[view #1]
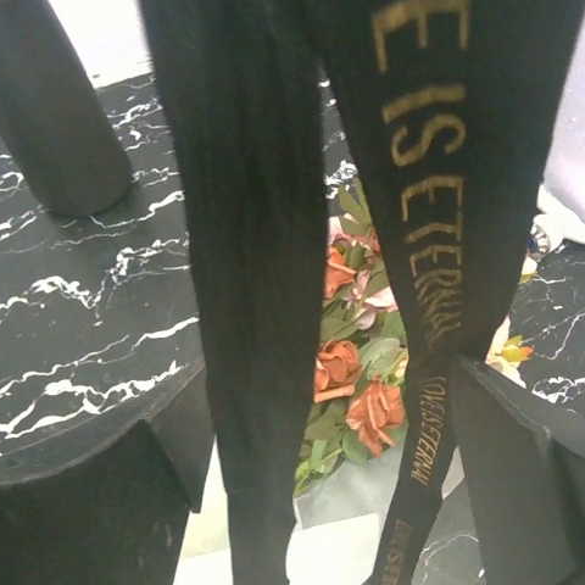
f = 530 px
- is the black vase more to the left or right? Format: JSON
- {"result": "left"}
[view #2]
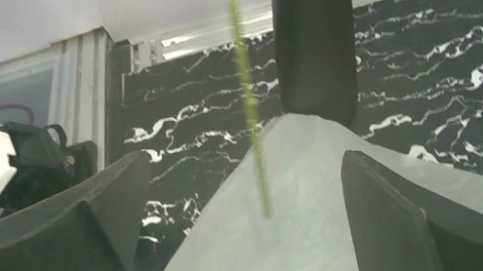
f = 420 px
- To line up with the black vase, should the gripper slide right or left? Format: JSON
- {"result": "right"}
